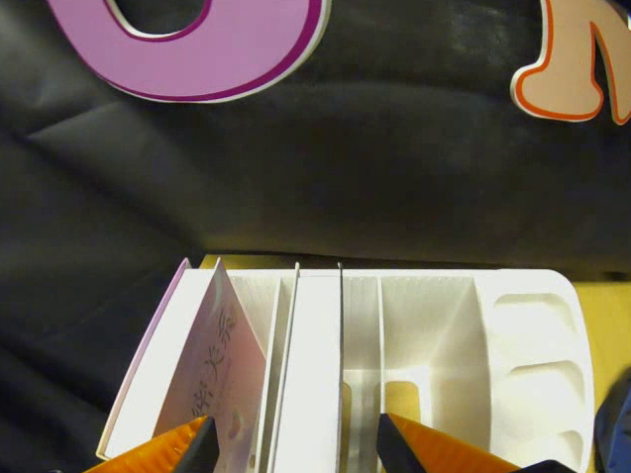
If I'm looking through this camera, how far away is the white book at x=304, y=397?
The depth is 120 millimeters.

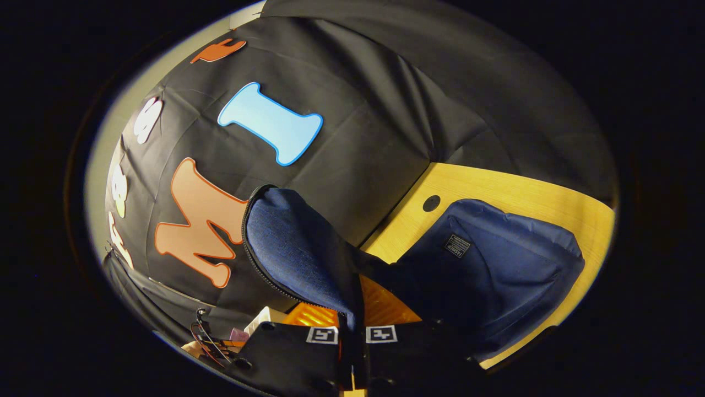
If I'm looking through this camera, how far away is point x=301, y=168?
The depth is 424 millimeters.

